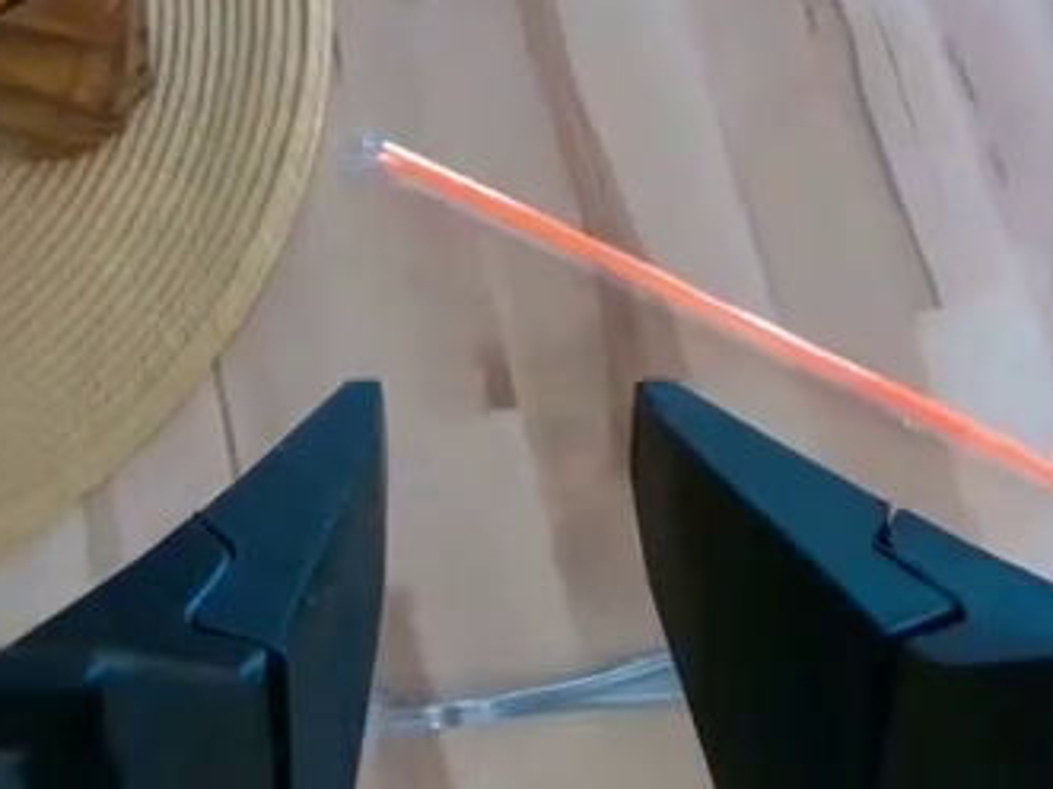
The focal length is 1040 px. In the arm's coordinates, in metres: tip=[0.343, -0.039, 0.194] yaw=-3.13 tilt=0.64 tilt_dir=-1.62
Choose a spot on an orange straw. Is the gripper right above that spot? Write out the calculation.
Orange straw: at (399, 160)
Where the gripper would land: (437, 517)
Offset right in the picture: about -0.014 m
Offset up in the picture: about 0.109 m
Picture right, in the arm's axes = (cos(yaw), sin(yaw)) = (cos(-3.13), sin(-3.13)) = (-1.000, -0.012)
Picture up, in the arm's axes = (-sin(yaw), cos(yaw)) = (0.012, -1.000)
Move = offset right * picture right + offset up * picture up = -0.014 * (-1.000, -0.012) + 0.109 * (0.012, -1.000) = (0.015, -0.109) m
Target = tip + move = (0.343, -0.039) + (0.015, -0.109) = (0.358, -0.148) m
Distance to move = sqrt(0.015^2 + (-0.109)^2) = 0.110 m
Lined up (within 0.02 m)? 0.110 >= 0.02, so no
